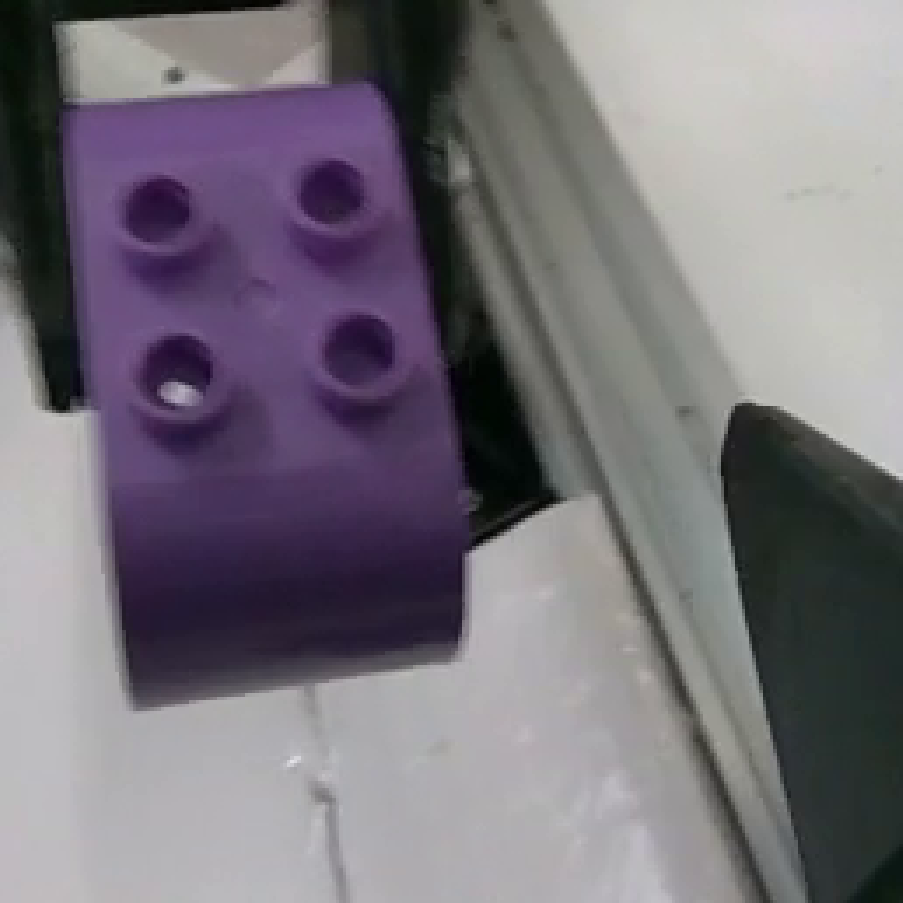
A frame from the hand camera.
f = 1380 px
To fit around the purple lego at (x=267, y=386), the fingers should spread 3 cm.
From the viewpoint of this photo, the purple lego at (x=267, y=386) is 13 cm away.
